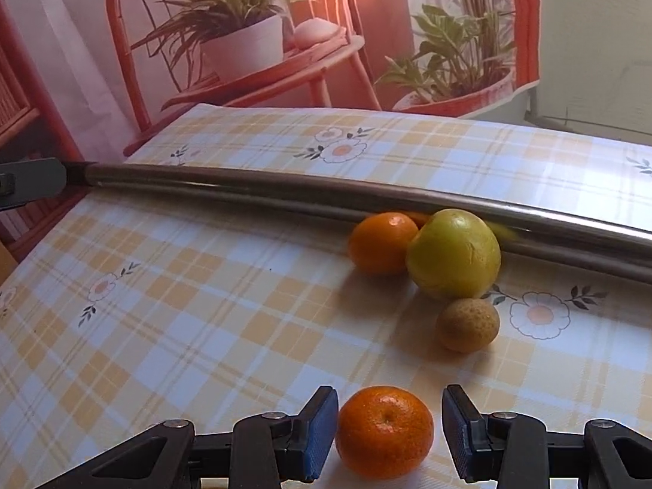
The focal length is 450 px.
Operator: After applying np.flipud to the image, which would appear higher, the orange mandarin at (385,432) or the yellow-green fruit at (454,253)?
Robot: the orange mandarin
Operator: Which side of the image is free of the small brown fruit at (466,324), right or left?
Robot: left
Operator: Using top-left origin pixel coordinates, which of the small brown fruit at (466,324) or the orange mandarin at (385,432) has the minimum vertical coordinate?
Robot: the small brown fruit
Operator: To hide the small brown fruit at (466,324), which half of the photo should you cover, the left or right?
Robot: right
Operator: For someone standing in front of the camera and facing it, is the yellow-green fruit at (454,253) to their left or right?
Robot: left
